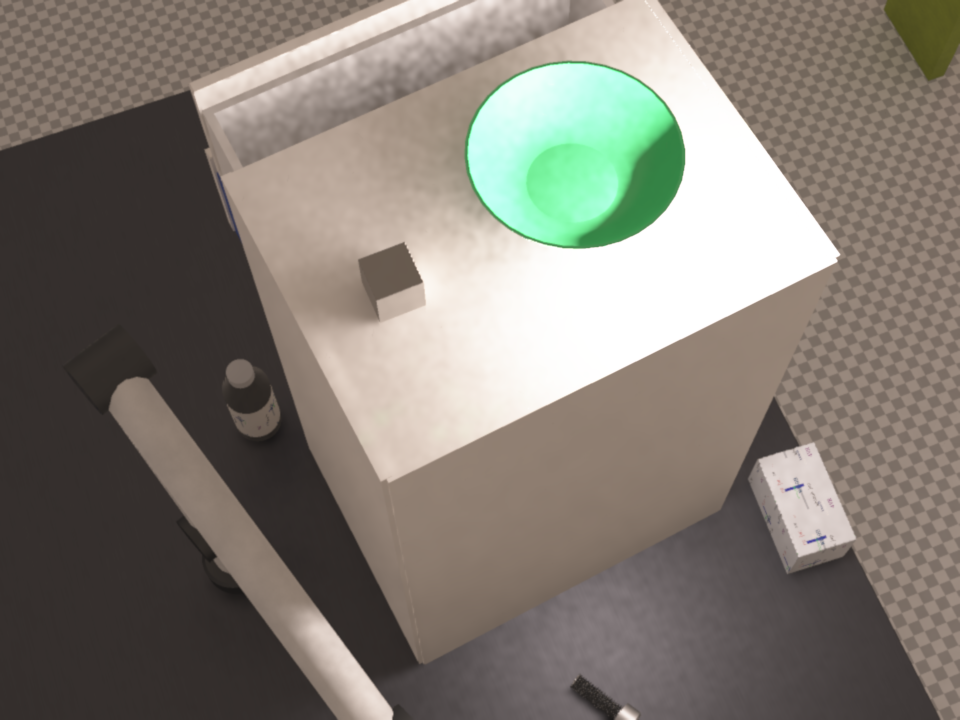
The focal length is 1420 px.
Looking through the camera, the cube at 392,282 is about 1.06 m away.
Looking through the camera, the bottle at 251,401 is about 1.62 m away.
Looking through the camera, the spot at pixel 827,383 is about 2.75 m away.
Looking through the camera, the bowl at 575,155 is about 1.15 m away.
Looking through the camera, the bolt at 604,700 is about 1.57 m away.
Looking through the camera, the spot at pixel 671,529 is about 1.64 m away.
